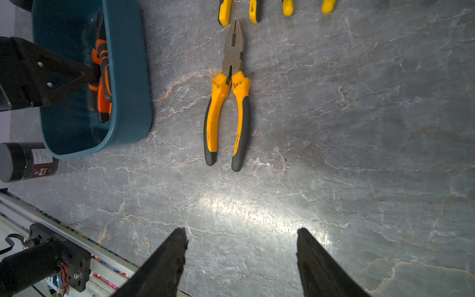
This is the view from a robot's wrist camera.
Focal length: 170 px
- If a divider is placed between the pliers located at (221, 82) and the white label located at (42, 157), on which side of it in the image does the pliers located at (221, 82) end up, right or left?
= right
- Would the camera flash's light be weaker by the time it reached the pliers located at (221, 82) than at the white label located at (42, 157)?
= no
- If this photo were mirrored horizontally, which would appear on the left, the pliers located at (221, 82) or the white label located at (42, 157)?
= the pliers
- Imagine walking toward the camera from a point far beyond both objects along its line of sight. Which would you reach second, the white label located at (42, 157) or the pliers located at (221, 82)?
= the pliers
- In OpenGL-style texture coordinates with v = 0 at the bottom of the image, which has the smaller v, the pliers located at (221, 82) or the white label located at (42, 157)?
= the white label
